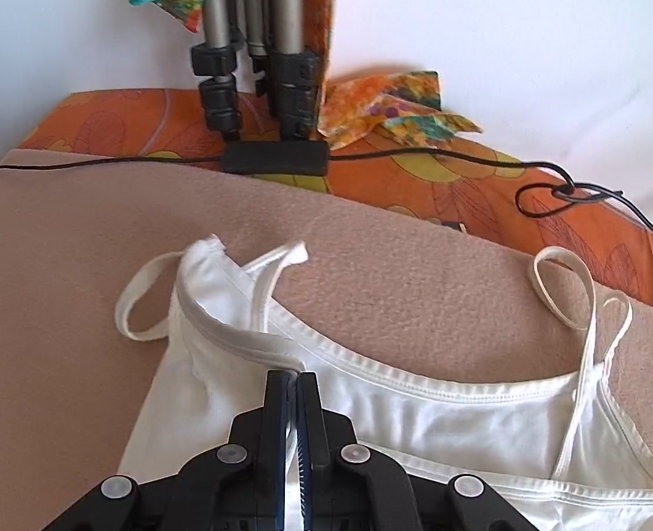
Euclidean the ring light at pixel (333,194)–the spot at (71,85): Not visible
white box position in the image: White box not visible
